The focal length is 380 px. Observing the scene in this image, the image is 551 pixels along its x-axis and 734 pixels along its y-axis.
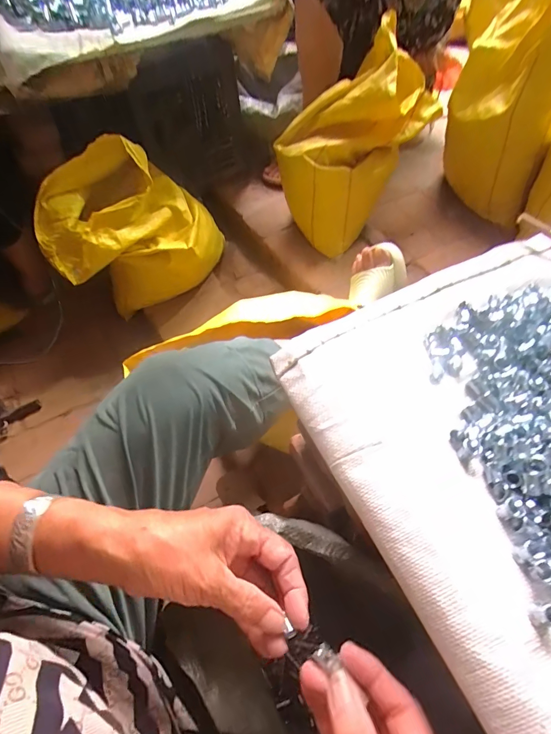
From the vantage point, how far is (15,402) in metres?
0.91

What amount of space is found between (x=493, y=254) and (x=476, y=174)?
3.117ft

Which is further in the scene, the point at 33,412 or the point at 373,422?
the point at 33,412

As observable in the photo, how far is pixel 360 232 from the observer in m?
1.06

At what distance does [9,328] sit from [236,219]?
693 mm

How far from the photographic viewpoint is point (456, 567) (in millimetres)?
217

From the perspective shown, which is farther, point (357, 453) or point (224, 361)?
point (224, 361)

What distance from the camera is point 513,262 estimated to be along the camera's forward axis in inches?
13.87

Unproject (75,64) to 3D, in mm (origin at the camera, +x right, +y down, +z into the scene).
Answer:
(-379, -571, 738)

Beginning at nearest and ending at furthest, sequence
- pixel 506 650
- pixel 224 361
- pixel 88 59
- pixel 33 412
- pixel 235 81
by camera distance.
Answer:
pixel 506 650 → pixel 224 361 → pixel 88 59 → pixel 33 412 → pixel 235 81

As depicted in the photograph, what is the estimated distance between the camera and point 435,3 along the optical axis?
1125mm

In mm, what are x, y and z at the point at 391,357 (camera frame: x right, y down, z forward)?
(90, -7, 301)

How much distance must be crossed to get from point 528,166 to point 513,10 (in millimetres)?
353

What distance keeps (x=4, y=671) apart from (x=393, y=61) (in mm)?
1087

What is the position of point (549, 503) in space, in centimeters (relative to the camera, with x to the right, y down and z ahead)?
(16.0, 8.0, 22.5)

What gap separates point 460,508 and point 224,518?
15.4 cm

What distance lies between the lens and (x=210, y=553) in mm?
250

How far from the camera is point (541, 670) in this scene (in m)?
0.19

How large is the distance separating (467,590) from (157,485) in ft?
0.87

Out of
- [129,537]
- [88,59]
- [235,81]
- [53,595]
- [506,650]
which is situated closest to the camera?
[506,650]

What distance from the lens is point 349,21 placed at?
40.38 inches

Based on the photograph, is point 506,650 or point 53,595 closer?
point 506,650

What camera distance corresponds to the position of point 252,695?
1.239 ft
